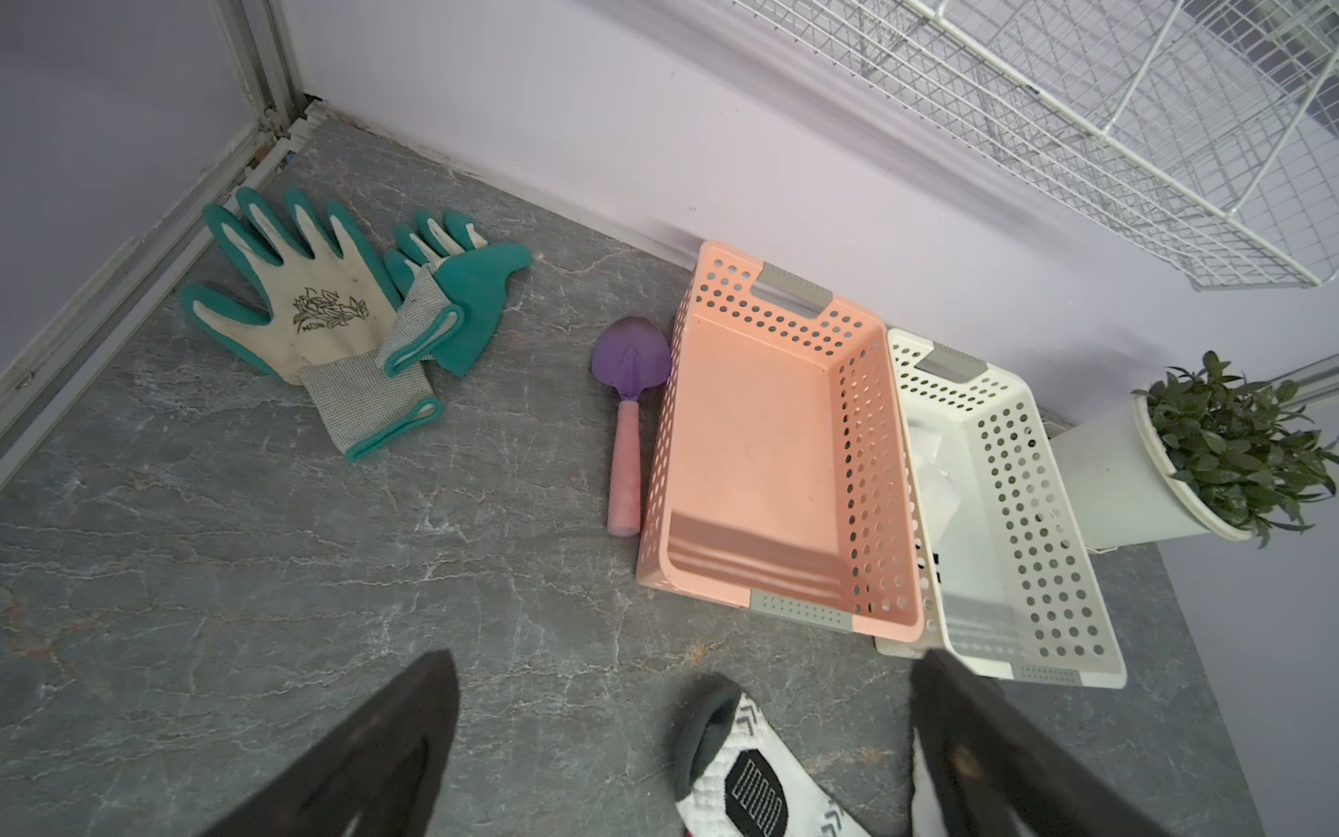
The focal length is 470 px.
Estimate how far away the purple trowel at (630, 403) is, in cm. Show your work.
True size ≈ 19.6 cm
Edges: (630, 317), (630, 535)
Size in pixels = 535 - 317 = 218 px
Depth = focal length × true size / size in pixels = 470 × 19.6 / 218 = 42.3 cm
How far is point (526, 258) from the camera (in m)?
0.44
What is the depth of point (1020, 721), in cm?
7.4
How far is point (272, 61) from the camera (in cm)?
41.4
